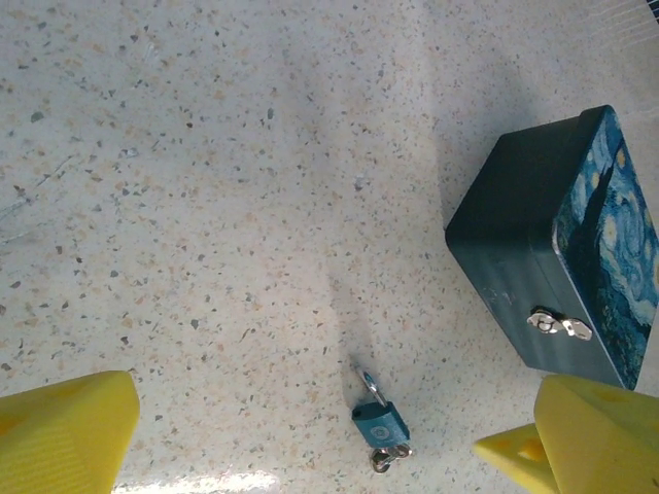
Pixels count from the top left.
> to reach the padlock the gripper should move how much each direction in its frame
2.4 centimeters right / 11.0 centimeters down / 8.2 centimeters forward
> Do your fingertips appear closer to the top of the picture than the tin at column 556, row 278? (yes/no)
no
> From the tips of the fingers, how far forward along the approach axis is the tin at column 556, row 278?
13.6 centimeters
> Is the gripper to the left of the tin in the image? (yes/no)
yes
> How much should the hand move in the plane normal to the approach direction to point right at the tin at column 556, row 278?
13.0 centimeters right / 5.1 centimeters down
